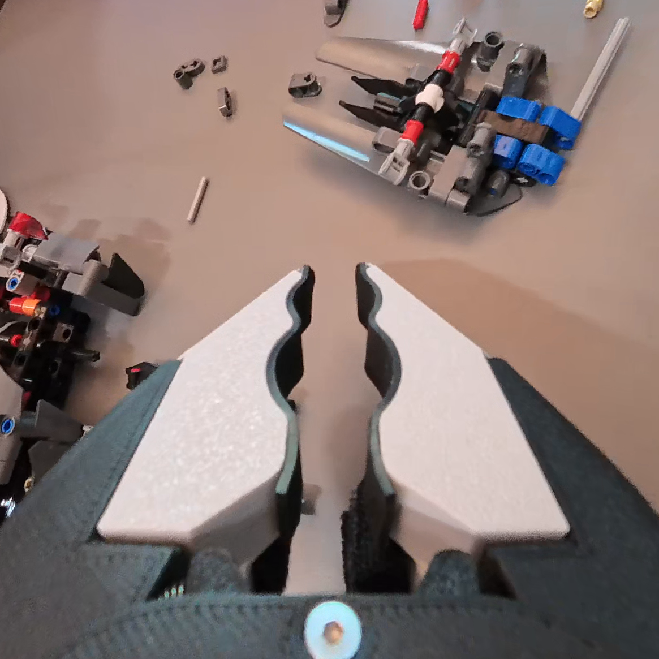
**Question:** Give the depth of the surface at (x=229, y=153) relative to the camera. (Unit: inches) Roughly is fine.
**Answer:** 9 in.

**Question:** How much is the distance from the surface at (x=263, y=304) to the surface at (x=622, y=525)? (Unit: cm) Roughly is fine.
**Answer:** 8 cm.

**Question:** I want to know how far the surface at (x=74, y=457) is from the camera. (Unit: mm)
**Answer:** 75 mm.

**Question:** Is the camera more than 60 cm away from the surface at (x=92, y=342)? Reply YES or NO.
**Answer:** NO.

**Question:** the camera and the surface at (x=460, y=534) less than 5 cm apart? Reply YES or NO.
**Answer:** NO.

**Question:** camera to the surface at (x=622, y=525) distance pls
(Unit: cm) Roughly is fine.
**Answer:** 6 cm.

